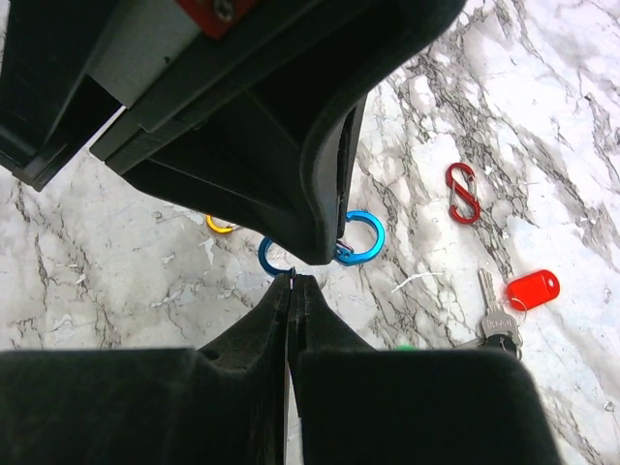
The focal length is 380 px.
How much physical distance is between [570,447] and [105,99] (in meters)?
0.311

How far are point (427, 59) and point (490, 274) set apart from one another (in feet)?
0.641

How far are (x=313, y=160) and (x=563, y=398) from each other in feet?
0.894

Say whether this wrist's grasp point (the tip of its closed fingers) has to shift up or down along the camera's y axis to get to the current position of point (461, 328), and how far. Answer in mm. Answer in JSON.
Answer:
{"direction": "down", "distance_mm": 45}

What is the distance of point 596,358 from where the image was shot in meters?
0.264

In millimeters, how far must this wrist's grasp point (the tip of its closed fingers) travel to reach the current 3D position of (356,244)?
121

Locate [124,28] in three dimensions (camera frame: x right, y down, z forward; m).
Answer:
(-0.022, -0.025, 0.045)

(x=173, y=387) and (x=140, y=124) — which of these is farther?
(x=140, y=124)

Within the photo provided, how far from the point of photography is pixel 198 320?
0.754 ft

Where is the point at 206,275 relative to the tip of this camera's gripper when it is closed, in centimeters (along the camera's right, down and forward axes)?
(-5.9, 0.8, 9.0)

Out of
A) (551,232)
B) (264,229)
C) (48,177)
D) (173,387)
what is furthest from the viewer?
(551,232)

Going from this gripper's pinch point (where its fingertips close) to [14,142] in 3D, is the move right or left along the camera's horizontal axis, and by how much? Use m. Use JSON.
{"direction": "left", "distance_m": 0.057}

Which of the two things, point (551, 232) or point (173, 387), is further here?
point (551, 232)

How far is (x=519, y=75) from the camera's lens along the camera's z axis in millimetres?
347

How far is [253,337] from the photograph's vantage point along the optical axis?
0.279 feet

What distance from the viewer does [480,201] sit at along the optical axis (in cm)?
29.2

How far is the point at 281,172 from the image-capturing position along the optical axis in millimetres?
102

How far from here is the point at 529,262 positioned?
0.924 feet

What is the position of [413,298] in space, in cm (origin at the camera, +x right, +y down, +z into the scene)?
(6.8, 4.3, 25.7)

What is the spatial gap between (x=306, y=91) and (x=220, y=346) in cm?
5.3

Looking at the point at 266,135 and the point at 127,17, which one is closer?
the point at 127,17

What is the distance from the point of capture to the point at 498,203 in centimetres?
29.5

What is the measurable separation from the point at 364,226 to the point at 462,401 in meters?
0.240

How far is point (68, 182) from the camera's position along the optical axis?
0.803 ft

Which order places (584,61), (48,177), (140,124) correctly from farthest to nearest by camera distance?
(584,61), (48,177), (140,124)

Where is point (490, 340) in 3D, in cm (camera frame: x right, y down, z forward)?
(11.8, 7.0, 25.0)

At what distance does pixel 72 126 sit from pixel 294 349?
0.071 metres
